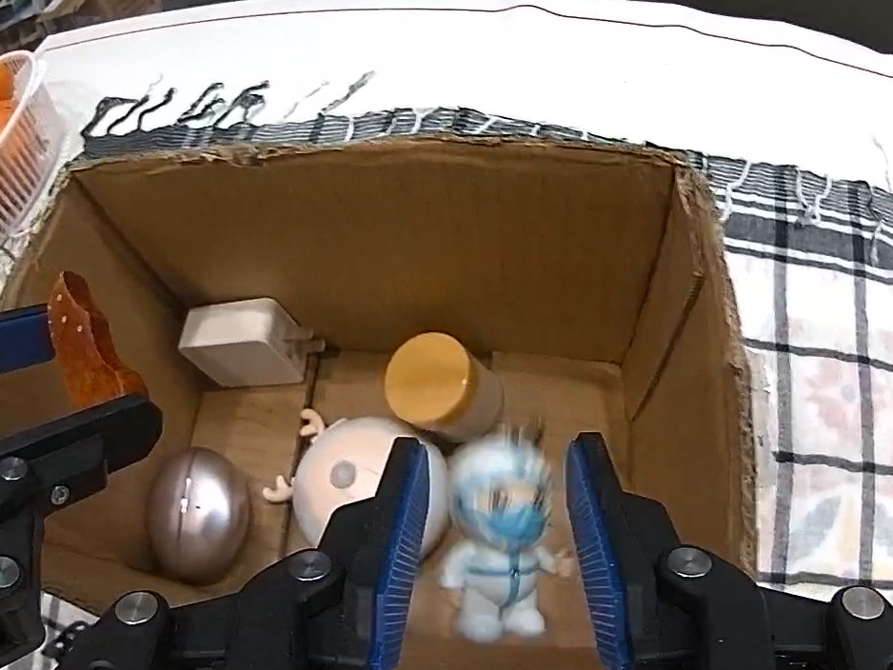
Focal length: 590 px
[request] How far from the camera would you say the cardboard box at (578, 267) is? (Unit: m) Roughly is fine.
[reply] 0.22 metres
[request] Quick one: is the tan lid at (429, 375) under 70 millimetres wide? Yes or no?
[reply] Yes
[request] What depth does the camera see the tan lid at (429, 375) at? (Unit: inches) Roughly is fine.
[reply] 9 inches
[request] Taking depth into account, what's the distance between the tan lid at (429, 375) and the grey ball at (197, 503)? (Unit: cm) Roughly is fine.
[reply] 12 centimetres
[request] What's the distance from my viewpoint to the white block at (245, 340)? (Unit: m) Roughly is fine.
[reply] 0.25 metres
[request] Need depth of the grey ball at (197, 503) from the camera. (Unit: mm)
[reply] 225 millimetres
